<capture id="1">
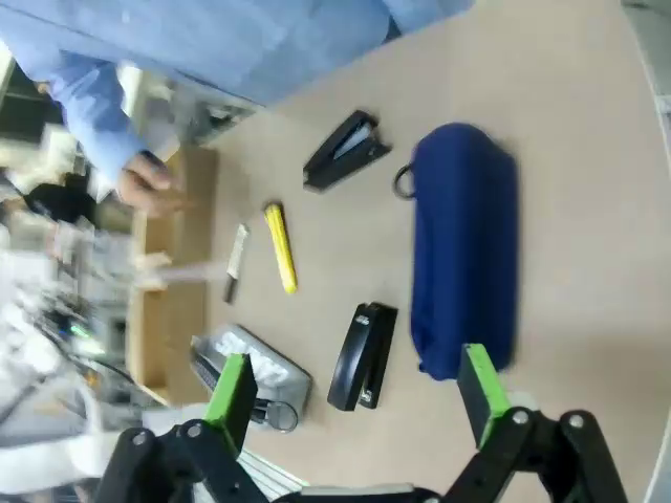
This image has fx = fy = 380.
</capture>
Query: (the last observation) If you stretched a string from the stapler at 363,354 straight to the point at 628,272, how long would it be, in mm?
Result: 261 mm
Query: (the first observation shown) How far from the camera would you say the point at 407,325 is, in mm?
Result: 386 mm
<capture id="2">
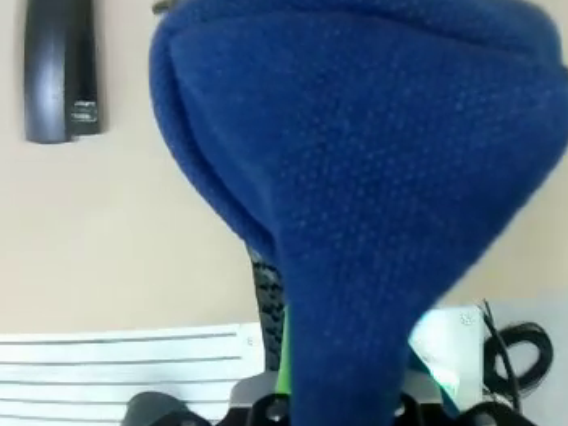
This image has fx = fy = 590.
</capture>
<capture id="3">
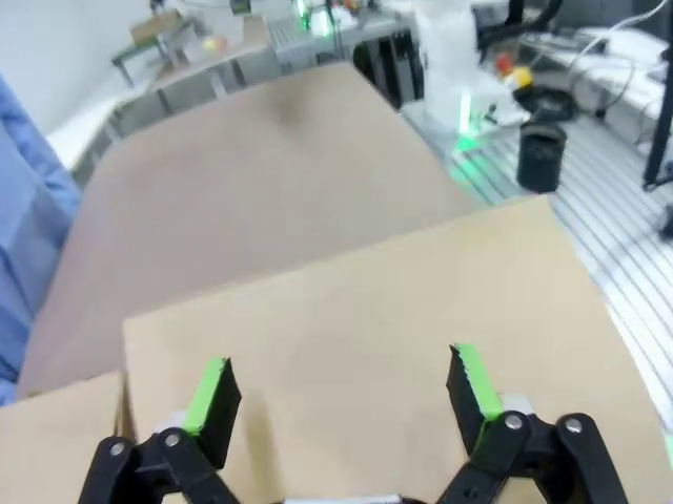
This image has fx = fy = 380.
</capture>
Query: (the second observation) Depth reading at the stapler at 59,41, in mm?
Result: 291 mm
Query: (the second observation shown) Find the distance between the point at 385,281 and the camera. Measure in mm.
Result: 75 mm
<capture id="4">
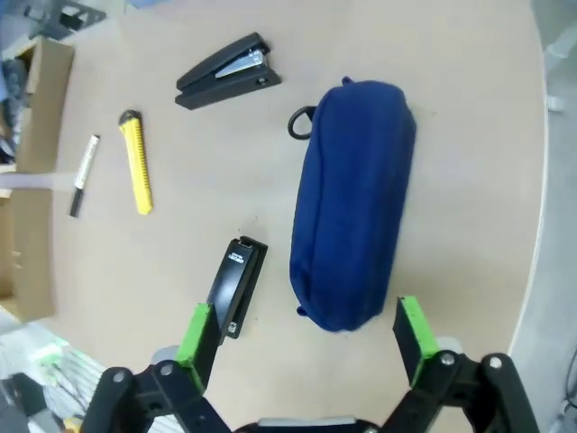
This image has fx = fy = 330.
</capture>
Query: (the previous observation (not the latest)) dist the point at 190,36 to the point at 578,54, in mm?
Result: 1891 mm
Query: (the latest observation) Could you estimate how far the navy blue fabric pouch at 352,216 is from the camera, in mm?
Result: 239 mm
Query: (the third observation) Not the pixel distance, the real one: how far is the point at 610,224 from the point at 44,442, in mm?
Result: 721 mm
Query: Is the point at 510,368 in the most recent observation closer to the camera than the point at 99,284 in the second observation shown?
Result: Yes
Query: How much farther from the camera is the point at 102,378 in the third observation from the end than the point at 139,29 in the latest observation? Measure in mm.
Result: 215 mm
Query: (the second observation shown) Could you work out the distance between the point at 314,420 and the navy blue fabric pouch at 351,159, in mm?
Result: 40 mm
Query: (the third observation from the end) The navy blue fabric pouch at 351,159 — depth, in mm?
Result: 72 mm
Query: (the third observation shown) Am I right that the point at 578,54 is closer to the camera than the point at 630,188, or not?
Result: No
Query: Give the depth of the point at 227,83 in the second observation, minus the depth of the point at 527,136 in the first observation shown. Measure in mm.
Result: -228 mm
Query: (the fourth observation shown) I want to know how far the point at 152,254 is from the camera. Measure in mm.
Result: 396 mm
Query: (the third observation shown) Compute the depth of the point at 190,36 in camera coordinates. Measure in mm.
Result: 1745 mm
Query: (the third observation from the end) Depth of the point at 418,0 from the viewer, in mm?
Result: 73 mm
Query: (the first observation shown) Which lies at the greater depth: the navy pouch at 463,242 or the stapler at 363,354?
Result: The stapler
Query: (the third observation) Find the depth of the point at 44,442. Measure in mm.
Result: 188 mm
